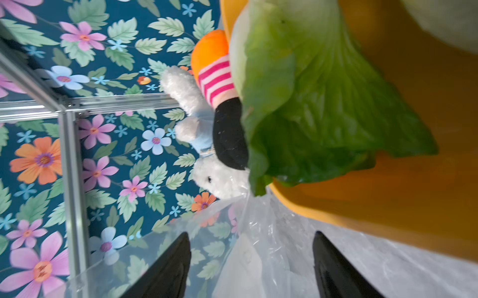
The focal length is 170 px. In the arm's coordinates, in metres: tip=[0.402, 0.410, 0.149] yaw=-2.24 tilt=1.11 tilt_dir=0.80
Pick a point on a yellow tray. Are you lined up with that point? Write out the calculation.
Yellow tray: pixel (361, 205)
Spot straight below the gripper: (321, 207)
Offset right in the picture ~ 0.018 m
Offset up in the picture ~ 0.011 m
Picture right, in the arm's axes = (cos(yaw), sin(yaw)) = (cos(-2.24), sin(-2.24)) = (-0.620, -0.784)
Picture up, in the arm's axes = (-sin(yaw), cos(yaw)) = (0.784, -0.620)
Move = offset right * picture right + offset up * picture up = 0.018 * (-0.620, -0.784) + 0.011 * (0.784, -0.620) = (-0.003, -0.021) m
Goal = tip + move = (0.402, 0.410) + (-0.003, -0.021) = (0.399, 0.389) m
Distance to move = sqrt((-0.003)**2 + (-0.021)**2) = 0.021 m
Lined up (within 0.02 m)? 0.021 >= 0.02, so no
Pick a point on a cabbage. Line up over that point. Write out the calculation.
Cabbage: pixel (324, 113)
Spot straight below the gripper: (321, 207)
Offset right in the picture ~ 0.006 m
Offset up in the picture ~ 0.066 m
Picture right, in the arm's axes = (cos(yaw), sin(yaw)) = (cos(-2.24), sin(-2.24)) = (-0.620, -0.784)
Picture up, in the arm's axes = (-sin(yaw), cos(yaw)) = (0.784, -0.620)
Move = offset right * picture right + offset up * picture up = 0.006 * (-0.620, -0.784) + 0.066 * (0.784, -0.620) = (0.048, -0.046) m
Goal = tip + move = (0.402, 0.410) + (0.048, -0.046) = (0.450, 0.364) m
Distance to move = sqrt(0.048**2 + (-0.046)**2) = 0.066 m
Lined up before the move (within 0.02 m)? 0.066 >= 0.02, so no
